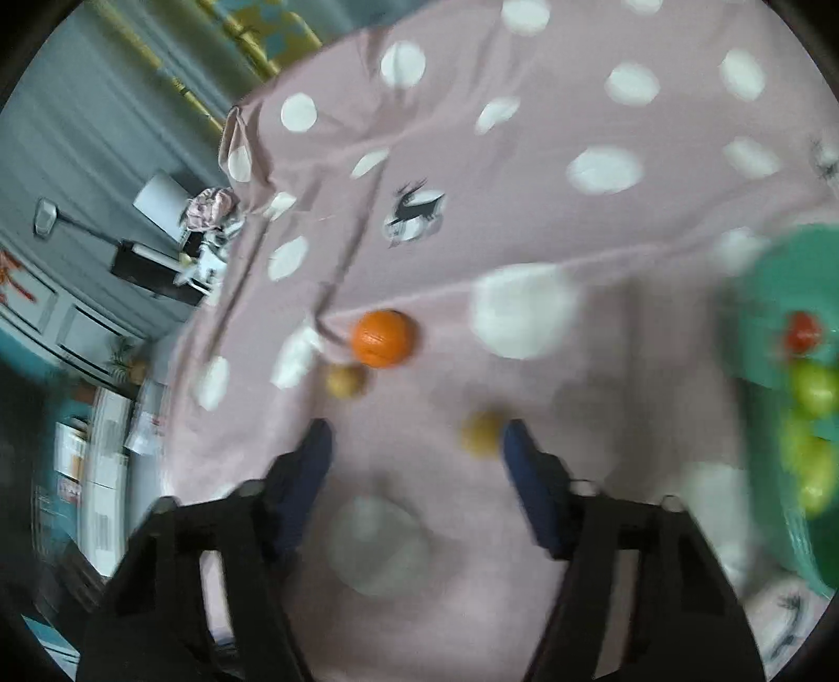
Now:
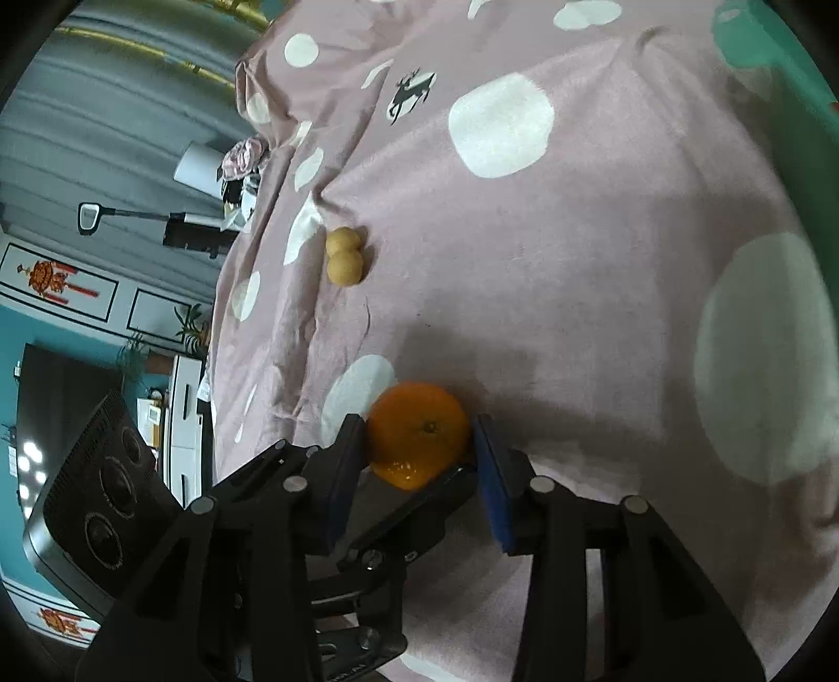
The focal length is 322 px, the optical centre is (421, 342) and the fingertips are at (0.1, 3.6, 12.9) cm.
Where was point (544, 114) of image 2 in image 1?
[559, 310]
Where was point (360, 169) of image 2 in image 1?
[366, 310]
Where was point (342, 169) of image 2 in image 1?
[340, 289]
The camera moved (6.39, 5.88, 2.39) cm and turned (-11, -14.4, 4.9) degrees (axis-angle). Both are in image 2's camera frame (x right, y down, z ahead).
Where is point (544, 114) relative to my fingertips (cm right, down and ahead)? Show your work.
Match in image 1: (559, 310)
Lens distortion: too large to triangulate
Estimated depth ≈ 13.6 cm
Right of the camera ≈ 6.9 cm
Down from the camera ≈ -12.7 cm
From the fingertips = (right, down, depth) - fingertips = (6.9, -12.7, 13.6) - (0.1, 3.6, 12.9) = (6.8, -16.3, 0.7) cm
Between the fingers? no
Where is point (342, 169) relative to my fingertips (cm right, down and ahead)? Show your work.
Match in image 1: (340, 289)
Lens distortion: too large to triangulate
Estimated depth ≈ 26.8 cm
Right of the camera ≈ -7.5 cm
Down from the camera ≈ -16.4 cm
From the fingertips = (right, down, depth) - fingertips = (-7.5, -16.4, 26.8) - (0.1, 3.6, 12.9) = (-7.6, -20.0, 13.9) cm
Between the fingers? no
